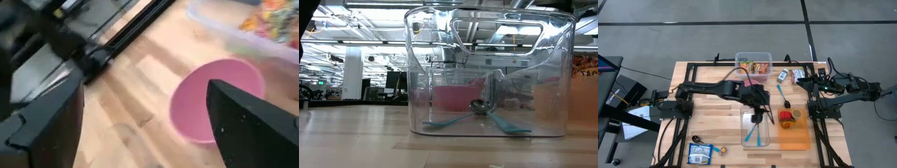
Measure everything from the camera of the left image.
Camera-to-pink bowl at (x=192, y=103) range?
489 millimetres
You're trying to reach the pink bowl at (x=192, y=103). Move left or right?
Right
What's the vertical misalignment between the gripper heading and the pink bowl at (x=192, y=103), seen in the wrist cam?
Down by 214 millimetres
